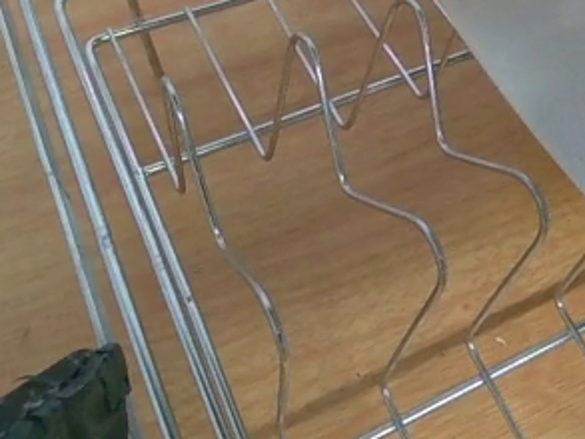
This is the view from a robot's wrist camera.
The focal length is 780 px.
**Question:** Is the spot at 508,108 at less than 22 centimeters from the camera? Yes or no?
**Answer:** no

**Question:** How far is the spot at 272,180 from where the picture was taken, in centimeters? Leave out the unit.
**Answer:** 29.6

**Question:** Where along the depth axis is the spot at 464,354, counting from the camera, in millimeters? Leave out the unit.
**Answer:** 262

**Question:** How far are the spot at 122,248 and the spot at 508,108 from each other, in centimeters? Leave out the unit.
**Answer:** 15.6

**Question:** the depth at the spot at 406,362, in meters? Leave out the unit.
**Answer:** 0.262

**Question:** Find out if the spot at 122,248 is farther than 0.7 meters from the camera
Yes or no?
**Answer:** no

